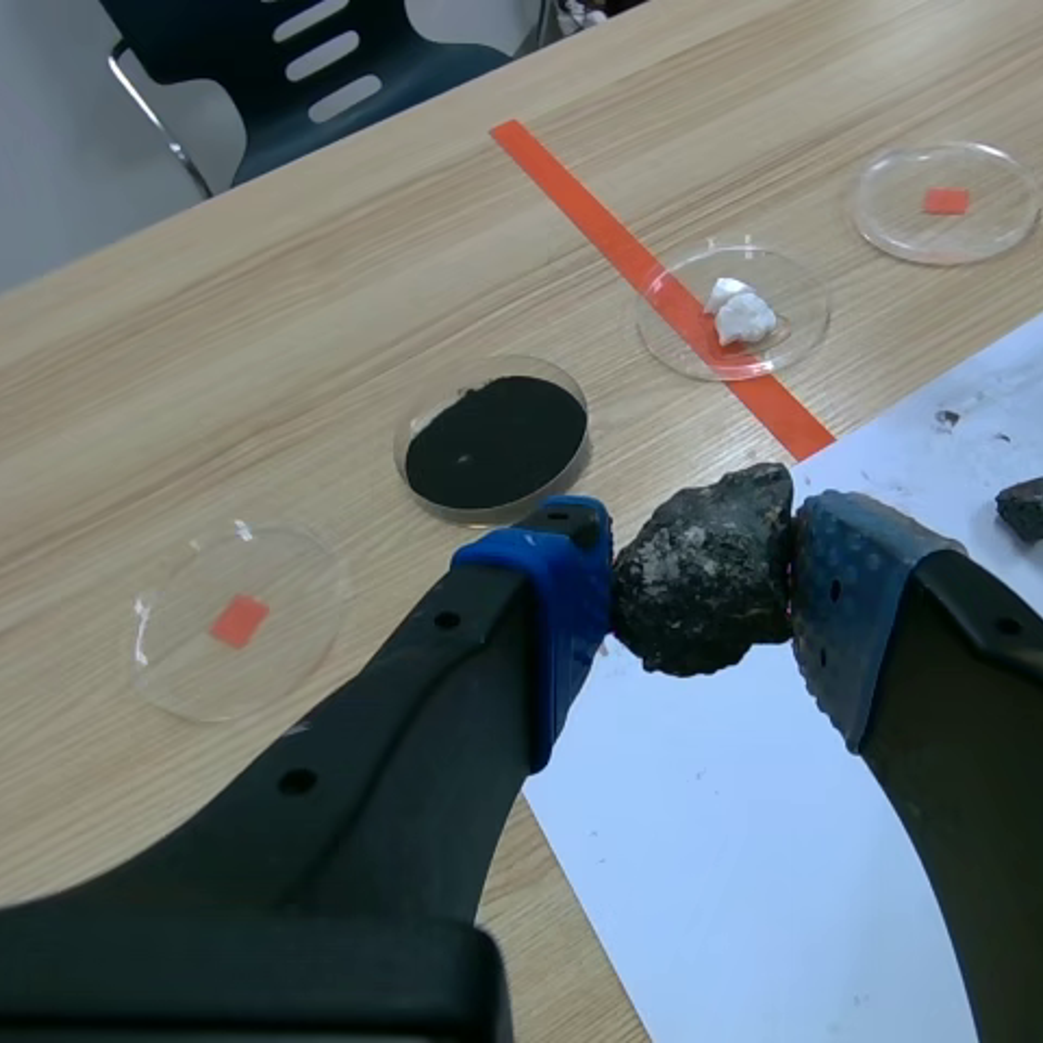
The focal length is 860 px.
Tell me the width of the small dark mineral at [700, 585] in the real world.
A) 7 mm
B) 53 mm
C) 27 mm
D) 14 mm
C
